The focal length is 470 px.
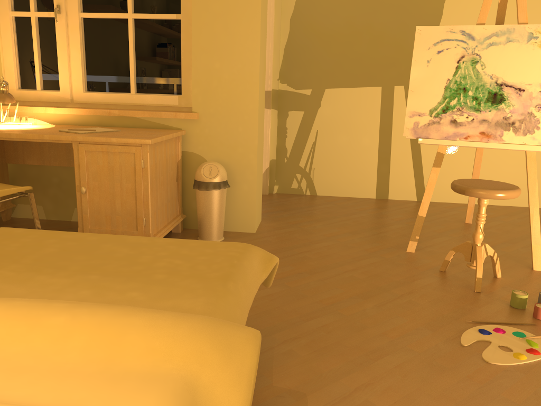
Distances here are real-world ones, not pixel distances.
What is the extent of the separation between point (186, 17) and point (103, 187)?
1351mm

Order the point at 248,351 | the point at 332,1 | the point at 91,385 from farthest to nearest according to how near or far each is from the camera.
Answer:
the point at 332,1, the point at 248,351, the point at 91,385

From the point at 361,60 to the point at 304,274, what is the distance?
253cm

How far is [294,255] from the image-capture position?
2.95 m

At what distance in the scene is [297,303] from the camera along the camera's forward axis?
2282mm

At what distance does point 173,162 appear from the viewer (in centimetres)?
314

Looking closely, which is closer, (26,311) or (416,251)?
(26,311)

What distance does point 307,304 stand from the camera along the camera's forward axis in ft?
7.48

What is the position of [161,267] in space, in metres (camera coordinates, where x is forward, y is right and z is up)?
(1.55, -0.36, -0.21)

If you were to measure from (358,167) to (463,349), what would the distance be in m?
2.84

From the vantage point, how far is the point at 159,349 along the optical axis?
1.02m

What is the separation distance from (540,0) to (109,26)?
3.62 meters

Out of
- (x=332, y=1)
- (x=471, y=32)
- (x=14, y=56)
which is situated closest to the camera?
(x=471, y=32)

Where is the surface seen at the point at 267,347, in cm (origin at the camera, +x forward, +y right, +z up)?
(189, -1, -58)

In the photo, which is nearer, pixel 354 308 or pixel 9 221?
pixel 354 308

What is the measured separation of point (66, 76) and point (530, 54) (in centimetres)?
309

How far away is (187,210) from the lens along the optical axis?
341 cm

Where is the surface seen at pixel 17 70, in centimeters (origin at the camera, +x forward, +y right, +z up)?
(347, -187, 98)

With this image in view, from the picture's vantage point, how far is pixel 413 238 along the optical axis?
3.08 m

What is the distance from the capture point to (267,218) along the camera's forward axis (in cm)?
379

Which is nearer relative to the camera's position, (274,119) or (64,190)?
(64,190)

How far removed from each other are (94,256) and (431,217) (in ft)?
10.2

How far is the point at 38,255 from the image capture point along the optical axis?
5.31 feet
